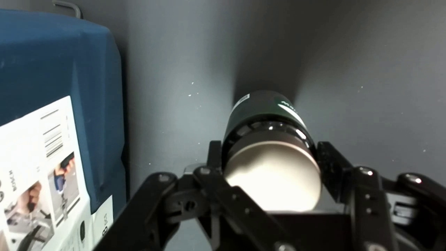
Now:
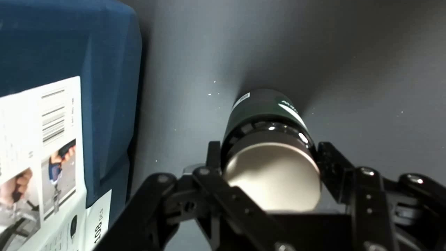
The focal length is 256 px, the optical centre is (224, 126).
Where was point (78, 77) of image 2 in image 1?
[68, 97]
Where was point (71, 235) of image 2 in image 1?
[82, 239]
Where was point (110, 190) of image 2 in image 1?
[110, 196]
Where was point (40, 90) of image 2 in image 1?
[39, 112]
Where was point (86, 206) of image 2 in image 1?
[91, 212]
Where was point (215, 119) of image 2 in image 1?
[198, 117]
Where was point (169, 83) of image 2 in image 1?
[151, 90]
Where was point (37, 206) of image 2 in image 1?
[49, 214]
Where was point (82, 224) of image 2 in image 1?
[89, 229]
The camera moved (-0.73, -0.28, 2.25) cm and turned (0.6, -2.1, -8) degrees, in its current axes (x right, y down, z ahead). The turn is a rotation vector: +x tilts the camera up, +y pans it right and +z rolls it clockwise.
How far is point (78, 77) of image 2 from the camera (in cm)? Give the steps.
In image 1: (68, 97)
Lens distortion: small
Corrected for the turn = (68, 97) rotated by (-0.6, 2.1, 8) degrees = (86, 80)
Parallax in x = 86 - 78 = 8 px, too small to triangulate
Depth: about 14.4 cm
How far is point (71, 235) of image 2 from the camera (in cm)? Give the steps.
In image 1: (82, 239)
Lens distortion: small
Corrected for the turn = (82, 239) rotated by (-0.6, 2.1, 8) degrees = (79, 220)
Parallax in y = 220 - 235 = -15 px
Pixels from centre = 220 - 126 = 94 px
Depth = (focal length * move down - pixels from centre * move ahead) / parallax = (256 * (-0.28) - 94 * 2.25) / (-15) = (-71.68 - 211.5) / (-15) = -283.18 / (-15) = 18.9 cm
